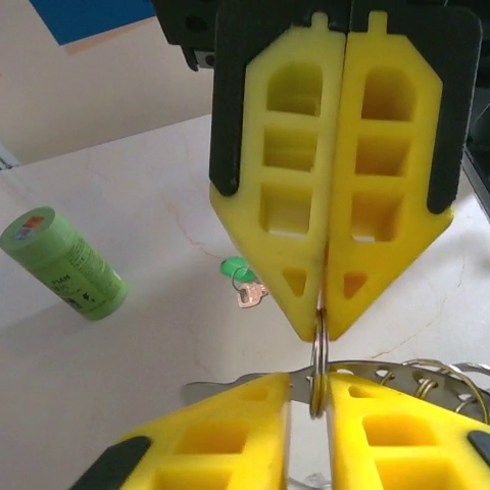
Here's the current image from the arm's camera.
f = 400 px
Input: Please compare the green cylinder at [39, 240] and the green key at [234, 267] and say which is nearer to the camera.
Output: The green cylinder.
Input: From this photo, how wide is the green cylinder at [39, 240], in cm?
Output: About 4.8 cm.
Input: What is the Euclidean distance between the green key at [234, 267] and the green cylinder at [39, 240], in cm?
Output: About 16.0 cm.
